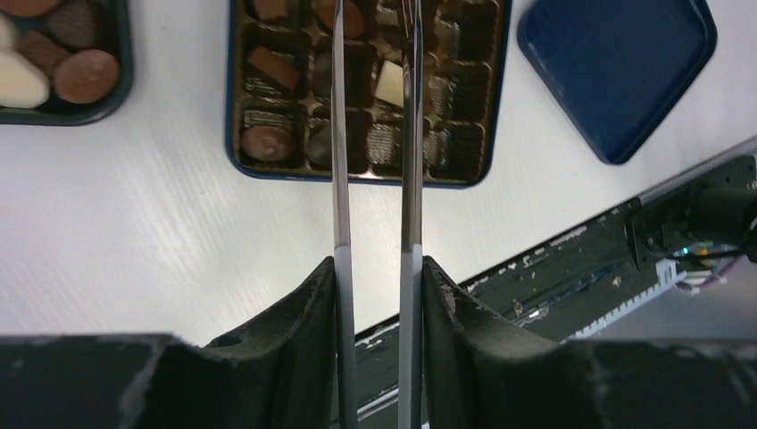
Question: What is the distance between the camera and the brown chocolate located at x=37, y=48 (centimetres)? Round it.
Answer: In camera coordinates, the brown chocolate located at x=37, y=48 has a depth of 22 cm.

Question: left or right to line up w/ the brown chocolate located at x=37, y=48?
Answer: Relative to the end effector, the brown chocolate located at x=37, y=48 falls on the left.

